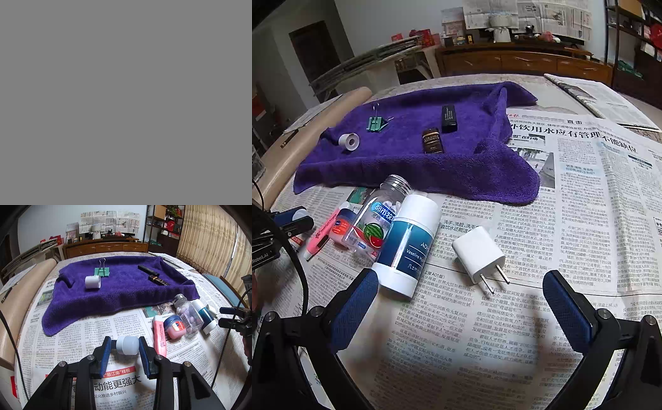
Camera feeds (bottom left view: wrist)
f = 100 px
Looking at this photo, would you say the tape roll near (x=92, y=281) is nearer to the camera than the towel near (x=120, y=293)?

no

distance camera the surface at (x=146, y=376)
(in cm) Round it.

approximately 11 cm

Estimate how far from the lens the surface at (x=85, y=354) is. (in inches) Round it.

approximately 5 in

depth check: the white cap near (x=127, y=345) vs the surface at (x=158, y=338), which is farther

the surface at (x=158, y=338)

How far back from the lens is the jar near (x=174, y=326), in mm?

approximately 138 mm

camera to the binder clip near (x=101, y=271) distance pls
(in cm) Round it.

approximately 24 cm

